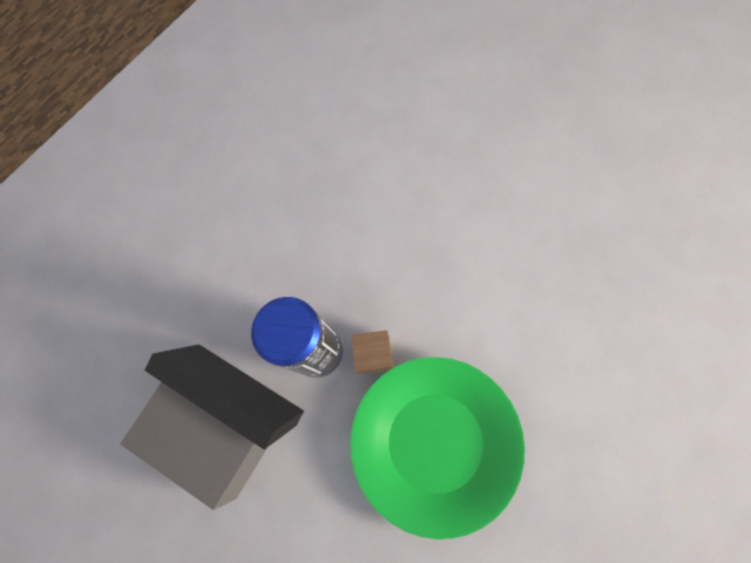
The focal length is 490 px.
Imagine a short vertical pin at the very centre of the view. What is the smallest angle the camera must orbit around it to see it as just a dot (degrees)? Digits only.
16
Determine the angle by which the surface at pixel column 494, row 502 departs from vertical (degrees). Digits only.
62
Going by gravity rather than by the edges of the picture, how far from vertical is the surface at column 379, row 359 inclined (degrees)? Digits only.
90
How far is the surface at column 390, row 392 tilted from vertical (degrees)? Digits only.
62
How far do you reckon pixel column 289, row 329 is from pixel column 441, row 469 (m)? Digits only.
0.207
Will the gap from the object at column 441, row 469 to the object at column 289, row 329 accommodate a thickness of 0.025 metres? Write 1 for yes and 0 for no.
1
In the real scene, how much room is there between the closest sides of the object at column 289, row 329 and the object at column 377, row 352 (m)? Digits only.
0.013
